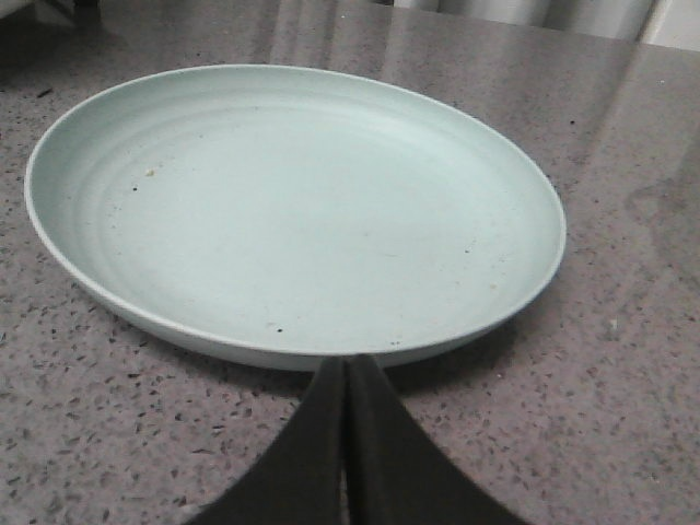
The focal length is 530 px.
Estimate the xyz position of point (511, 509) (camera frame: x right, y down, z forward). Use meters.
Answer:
(0.041, 0.068, 0.142)

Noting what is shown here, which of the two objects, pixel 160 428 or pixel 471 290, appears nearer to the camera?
pixel 160 428

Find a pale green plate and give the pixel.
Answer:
(130, 295)

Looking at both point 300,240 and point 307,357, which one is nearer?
point 307,357

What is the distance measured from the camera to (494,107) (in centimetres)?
36.5

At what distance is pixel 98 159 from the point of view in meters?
0.23

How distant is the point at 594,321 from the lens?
0.674 ft

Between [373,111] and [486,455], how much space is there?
19.7 centimetres

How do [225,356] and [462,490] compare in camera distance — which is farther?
[225,356]

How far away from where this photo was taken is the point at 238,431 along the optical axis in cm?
14.9

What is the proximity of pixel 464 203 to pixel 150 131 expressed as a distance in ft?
0.49

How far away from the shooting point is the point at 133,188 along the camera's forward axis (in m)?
0.22

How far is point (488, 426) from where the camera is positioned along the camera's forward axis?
0.16 meters

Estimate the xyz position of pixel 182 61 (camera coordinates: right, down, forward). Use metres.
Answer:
(-0.111, -0.123, 0.349)

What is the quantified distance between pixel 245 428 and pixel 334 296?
5.9 centimetres

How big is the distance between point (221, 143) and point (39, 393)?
0.15 m

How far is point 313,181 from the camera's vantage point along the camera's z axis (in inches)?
9.91

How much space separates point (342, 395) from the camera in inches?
3.69
